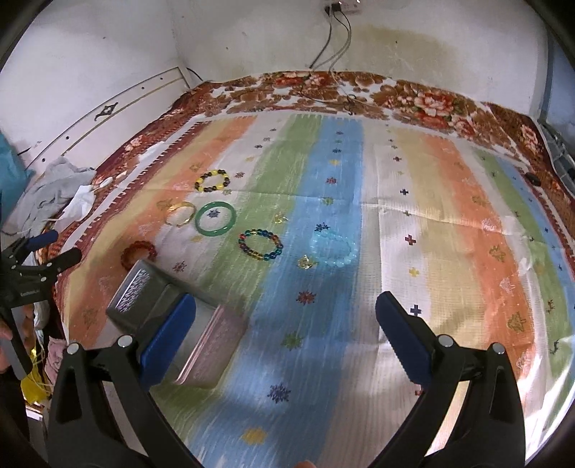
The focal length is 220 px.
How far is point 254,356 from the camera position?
210mm

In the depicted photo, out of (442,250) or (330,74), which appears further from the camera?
(330,74)

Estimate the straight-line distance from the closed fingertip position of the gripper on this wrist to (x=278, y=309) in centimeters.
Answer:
13.3

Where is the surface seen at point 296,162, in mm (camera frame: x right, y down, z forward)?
(19, -150, 458)

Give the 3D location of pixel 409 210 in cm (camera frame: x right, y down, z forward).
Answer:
(21.3, -3.9, 34.1)

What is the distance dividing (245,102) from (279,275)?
0.825m

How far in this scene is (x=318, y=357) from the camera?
19.8 cm

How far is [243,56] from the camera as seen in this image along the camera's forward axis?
907 mm

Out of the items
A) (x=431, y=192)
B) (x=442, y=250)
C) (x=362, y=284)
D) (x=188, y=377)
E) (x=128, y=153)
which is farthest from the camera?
(x=128, y=153)

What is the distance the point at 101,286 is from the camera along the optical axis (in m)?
0.276

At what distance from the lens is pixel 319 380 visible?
0.182m

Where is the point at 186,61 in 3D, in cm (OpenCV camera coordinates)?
(-63.6, -107.9, 96.3)

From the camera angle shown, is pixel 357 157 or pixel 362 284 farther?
pixel 357 157

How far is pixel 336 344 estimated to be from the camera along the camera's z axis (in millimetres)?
205

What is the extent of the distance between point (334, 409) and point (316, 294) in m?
0.138

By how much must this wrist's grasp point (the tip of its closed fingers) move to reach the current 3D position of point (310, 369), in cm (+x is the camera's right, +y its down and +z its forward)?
(2.2, 10.0, 6.2)

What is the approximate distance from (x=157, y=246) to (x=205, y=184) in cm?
17.0

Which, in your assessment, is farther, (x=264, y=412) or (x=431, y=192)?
(x=431, y=192)

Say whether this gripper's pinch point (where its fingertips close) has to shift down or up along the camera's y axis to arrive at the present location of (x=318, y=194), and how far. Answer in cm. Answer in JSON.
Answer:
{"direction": "up", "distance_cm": 10.4}

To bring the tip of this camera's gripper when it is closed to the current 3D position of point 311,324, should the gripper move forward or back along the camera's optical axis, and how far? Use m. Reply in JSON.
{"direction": "forward", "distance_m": 0.099}

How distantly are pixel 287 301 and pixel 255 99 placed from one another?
33.90 inches

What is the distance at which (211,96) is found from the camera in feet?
2.946

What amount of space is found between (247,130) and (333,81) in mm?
544

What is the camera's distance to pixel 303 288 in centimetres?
26.7

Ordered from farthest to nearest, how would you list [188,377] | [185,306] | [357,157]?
[357,157], [188,377], [185,306]

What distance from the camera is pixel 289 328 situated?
22.9cm

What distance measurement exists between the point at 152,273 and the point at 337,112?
707mm
